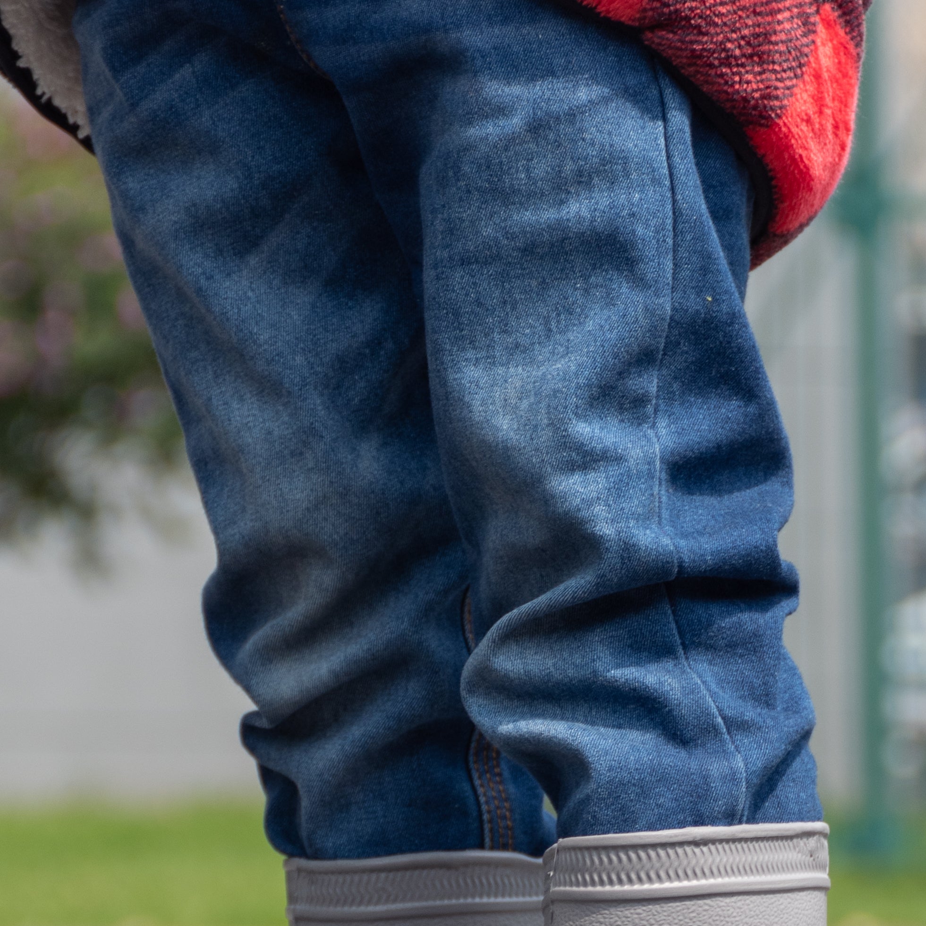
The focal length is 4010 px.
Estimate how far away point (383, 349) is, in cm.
136.8
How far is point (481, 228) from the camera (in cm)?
127.8
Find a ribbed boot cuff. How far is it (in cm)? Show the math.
Location: (691, 862)
Endpoints: (547, 873), (828, 855)
Span in the image = sqrt((828 - 547)^2 + (873 - 855)^2) = 282 px
Real span: about 8.9 cm
Depth = focal length * real span / span in the image = 4010 * 8.9 / 282 = 126.6 cm
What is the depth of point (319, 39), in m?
1.30
